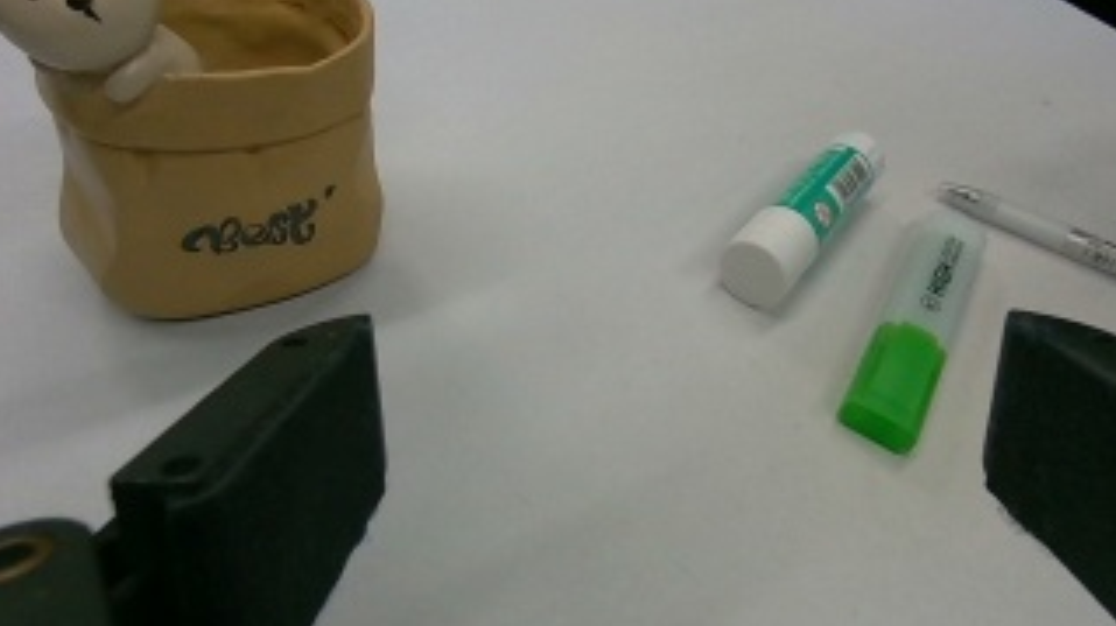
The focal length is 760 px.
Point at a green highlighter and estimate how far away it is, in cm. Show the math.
Location: (890, 393)
Endpoints: (883, 316), (948, 342)
Apparent size = √((948 - 883)² + (342 - 316)²) = 70 px
Physical size ≈ 2.2 cm
Depth = focal length · physical size / apparent size = 760 · 2.2 / 70 = 23.9 cm
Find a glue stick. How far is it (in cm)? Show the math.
Location: (778, 243)
Endpoints: (781, 200), (828, 237)
Apparent size = √((828 - 781)² + (237 - 200)²) = 60 px
Physical size ≈ 2.1 cm
Depth = focal length · physical size / apparent size = 760 · 2.1 / 60 = 26.6 cm
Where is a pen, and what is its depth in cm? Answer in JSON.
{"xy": [1054, 236], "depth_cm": 31.6}
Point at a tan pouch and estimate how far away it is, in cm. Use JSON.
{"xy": [222, 201], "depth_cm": 18.8}
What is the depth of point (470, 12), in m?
0.36
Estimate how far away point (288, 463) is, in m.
0.07
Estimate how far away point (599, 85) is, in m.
0.34
